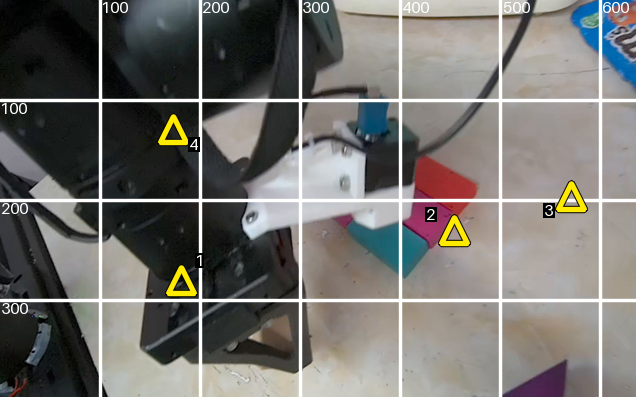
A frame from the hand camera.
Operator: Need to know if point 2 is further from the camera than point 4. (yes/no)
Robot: yes
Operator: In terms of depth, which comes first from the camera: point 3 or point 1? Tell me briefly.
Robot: Pretty sure it's point 1.
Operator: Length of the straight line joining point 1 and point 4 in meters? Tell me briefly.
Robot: approx 0.069 m
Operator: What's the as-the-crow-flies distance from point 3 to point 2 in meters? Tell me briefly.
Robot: Approximately 0.087 m.
